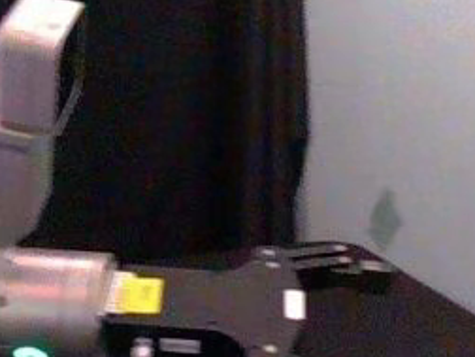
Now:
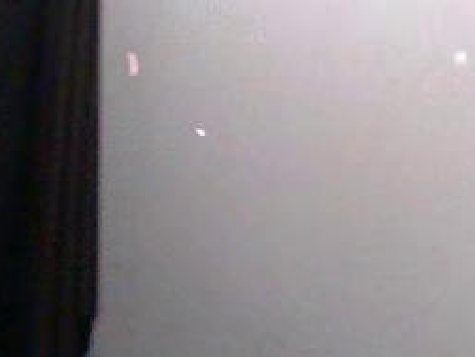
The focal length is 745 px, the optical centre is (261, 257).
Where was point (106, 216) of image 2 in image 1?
[314, 28]
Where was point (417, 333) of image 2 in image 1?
out of view
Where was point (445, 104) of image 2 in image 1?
out of view
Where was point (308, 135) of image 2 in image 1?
out of view
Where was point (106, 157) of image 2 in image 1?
out of view
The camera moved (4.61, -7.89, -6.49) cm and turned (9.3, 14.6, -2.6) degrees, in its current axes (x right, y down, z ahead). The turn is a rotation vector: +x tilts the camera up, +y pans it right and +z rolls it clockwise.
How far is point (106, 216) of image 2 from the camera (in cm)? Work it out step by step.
Match in image 1: (314, 28)
Lens distortion: small
With the camera's turn undone = (314, 28) rotated by (-9.3, -14.6, 2.6) degrees = (131, 152)
Shift in y = 152 - 216 = -64 px
Pixels from centre = 152 - 257 = -105 px
Depth = (focal length · move down - pixels from centre · move ahead) / shift = (745 · (-7.89) - (-105) · (-6.49)) / (-64) = (-5878.05 - 681.45) / (-64) = -6559.5 / (-64) = 102.5 cm
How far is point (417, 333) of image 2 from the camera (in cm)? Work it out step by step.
Match in image 1: out of view, so can't triangulate
Depth by eye ≈ 56.4 cm
